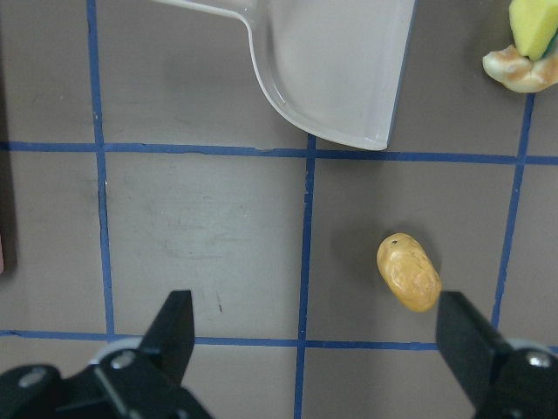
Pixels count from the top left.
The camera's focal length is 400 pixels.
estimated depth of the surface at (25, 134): 45.0 cm.
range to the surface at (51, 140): 45.1 cm.
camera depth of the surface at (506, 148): 46.1 cm.
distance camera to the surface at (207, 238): 46.9 cm.
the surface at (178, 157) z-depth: 45.6 cm.
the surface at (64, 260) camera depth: 46.9 cm.
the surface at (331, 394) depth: 49.3 cm.
